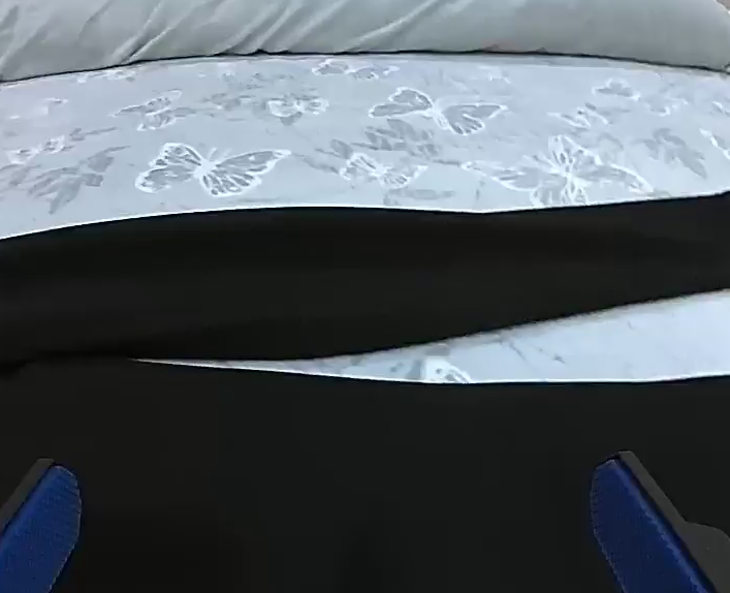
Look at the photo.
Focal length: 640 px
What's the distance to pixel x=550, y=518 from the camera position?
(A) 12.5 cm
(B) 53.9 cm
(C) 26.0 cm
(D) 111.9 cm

C

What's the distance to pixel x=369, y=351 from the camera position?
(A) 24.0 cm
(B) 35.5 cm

B

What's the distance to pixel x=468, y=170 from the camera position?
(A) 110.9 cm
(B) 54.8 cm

B

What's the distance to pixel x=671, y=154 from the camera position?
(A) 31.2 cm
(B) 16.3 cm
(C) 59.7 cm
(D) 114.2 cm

C

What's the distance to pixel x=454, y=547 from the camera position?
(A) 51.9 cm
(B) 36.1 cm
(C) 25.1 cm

C

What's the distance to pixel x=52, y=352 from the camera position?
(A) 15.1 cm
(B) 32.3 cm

B

